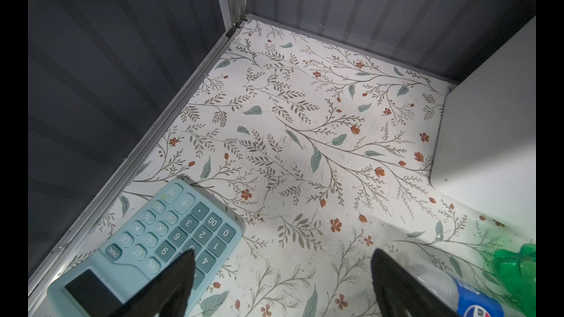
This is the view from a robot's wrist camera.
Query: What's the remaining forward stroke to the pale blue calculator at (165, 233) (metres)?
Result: It's 0.088 m.
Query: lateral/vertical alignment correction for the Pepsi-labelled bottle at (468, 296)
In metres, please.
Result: About 0.174 m right and 0.094 m down.
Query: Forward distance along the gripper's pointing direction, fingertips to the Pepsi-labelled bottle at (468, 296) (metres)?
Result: 0.031 m ahead.
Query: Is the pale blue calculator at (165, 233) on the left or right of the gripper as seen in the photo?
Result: Left, no doubt.
